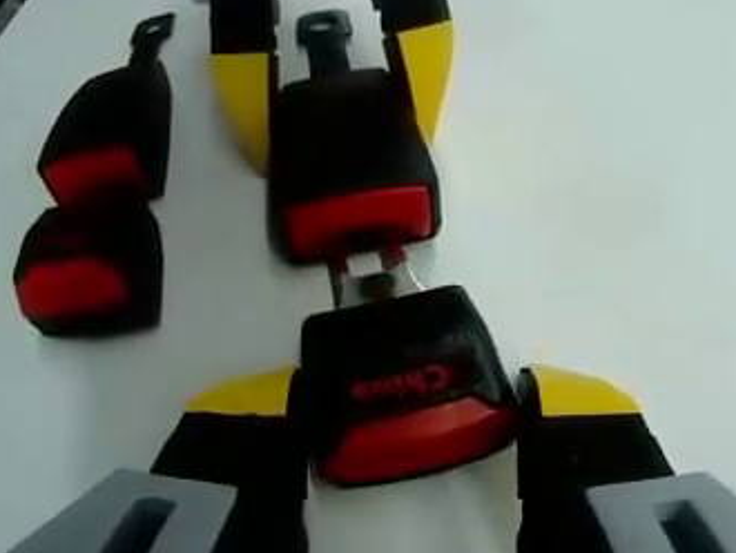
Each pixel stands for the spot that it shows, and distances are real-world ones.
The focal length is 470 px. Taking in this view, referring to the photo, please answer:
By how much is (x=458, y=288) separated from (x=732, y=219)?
0.129 meters

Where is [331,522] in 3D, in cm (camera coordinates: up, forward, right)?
(-6.9, 11.7, -1.1)

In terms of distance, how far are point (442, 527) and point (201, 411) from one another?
0.231 feet

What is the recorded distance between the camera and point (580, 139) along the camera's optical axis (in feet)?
0.581

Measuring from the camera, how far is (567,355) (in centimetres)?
13.5

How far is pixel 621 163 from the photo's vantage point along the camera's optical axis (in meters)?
0.170

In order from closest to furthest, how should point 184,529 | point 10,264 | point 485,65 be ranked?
point 184,529
point 10,264
point 485,65

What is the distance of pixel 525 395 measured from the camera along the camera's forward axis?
10.6cm

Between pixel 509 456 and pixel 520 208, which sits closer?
pixel 509 456

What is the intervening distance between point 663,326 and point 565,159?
78mm

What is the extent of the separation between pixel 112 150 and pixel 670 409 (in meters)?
0.206

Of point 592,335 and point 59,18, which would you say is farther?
point 59,18

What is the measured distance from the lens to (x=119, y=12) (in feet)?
0.873

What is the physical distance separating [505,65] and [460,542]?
199 millimetres

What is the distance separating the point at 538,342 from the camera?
13.9cm

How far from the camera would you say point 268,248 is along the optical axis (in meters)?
0.162

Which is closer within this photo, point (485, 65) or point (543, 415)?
point (543, 415)

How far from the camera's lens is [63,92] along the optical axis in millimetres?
222

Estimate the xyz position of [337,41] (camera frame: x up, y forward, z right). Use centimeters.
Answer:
(10.8, 19.9, -1.5)

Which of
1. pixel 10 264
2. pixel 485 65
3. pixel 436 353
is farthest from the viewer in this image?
pixel 485 65

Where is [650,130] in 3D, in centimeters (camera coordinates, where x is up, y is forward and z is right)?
(6.0, 17.6, 12.7)

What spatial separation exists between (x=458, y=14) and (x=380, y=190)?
0.152 meters

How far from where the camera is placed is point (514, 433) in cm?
10.8
